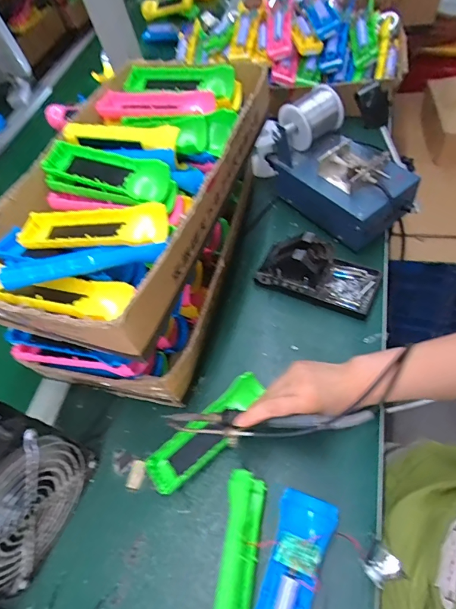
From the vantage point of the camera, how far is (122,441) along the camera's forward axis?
1.542 ft

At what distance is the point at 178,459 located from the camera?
1.435 ft

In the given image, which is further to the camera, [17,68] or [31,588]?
[17,68]

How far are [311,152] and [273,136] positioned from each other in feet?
0.200

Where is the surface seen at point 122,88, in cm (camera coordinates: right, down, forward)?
(-15.2, -31.0, 55.8)

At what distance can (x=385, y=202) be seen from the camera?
19.76 inches

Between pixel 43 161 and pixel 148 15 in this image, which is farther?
pixel 148 15

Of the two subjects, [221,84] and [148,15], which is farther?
[148,15]

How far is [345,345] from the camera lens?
48.9 centimetres

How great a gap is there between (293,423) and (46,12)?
128.4 centimetres

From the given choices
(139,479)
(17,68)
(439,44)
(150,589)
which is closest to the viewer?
(150,589)

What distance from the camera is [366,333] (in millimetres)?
488

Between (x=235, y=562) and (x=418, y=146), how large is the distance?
0.940 meters

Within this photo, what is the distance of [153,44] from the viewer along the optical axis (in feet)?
3.281

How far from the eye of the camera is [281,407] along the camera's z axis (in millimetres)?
372

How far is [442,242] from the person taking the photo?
76.1 cm

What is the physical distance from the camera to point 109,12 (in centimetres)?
52.7

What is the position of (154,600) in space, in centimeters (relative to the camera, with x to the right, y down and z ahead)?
(-7.2, 29.0, 38.1)

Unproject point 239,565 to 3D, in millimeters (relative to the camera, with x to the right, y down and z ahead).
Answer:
(9, 223, 333)

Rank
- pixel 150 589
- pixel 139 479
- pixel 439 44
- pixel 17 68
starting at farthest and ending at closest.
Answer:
1. pixel 439 44
2. pixel 17 68
3. pixel 139 479
4. pixel 150 589

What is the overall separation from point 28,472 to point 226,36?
0.744 metres

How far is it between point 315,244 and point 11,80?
942 millimetres

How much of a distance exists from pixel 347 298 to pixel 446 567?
0.304 metres
